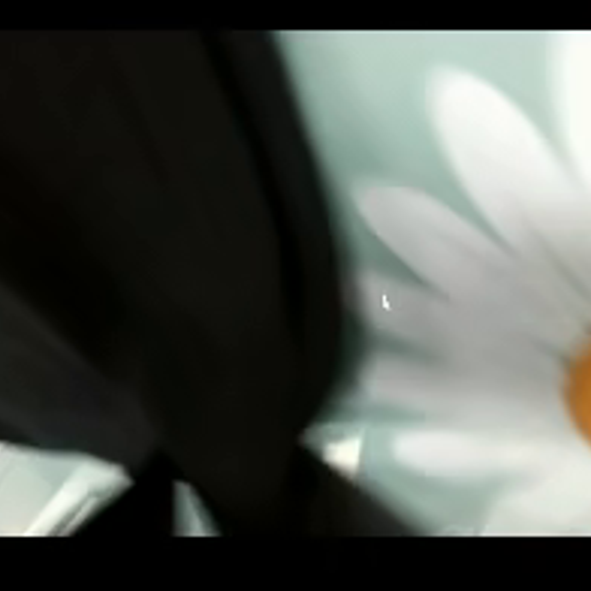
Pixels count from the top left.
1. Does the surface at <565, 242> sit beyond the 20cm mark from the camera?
No
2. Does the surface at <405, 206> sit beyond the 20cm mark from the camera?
No
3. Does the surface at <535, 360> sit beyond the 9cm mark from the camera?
Yes
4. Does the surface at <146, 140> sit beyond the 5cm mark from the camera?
Yes
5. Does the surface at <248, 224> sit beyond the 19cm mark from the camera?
No
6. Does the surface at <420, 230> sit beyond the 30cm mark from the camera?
No
